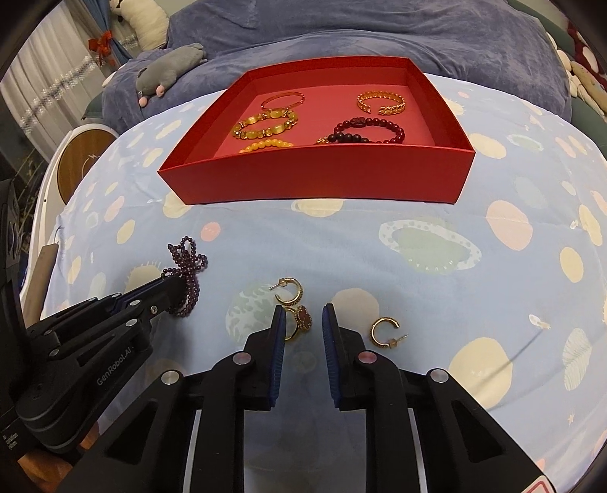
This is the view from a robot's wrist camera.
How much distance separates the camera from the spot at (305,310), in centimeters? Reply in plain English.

The spot at (305,310) lies at roughly 13.3cm from the camera.

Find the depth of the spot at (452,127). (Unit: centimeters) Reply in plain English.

The camera sees the spot at (452,127) at a depth of 13.7cm.

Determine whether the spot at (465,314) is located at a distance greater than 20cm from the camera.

no

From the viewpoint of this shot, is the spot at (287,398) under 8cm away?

no

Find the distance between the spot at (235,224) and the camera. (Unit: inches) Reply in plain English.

The depth of the spot at (235,224) is 7.2in.

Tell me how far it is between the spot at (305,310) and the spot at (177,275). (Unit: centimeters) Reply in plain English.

The Euclidean distance from the spot at (305,310) to the spot at (177,275) measures 9.7cm.

